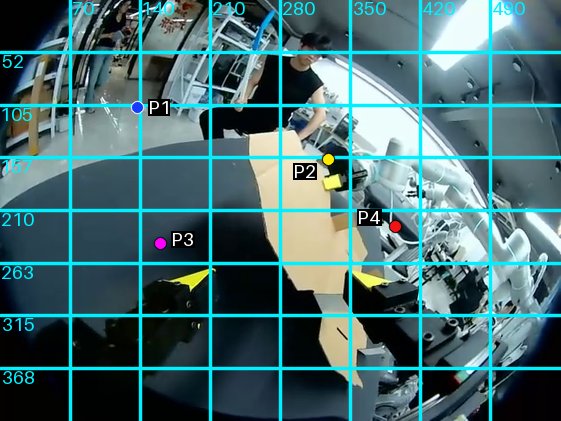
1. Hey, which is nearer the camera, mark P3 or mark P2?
mark P3
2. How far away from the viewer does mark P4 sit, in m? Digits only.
1.26
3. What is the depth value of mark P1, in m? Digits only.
1.90
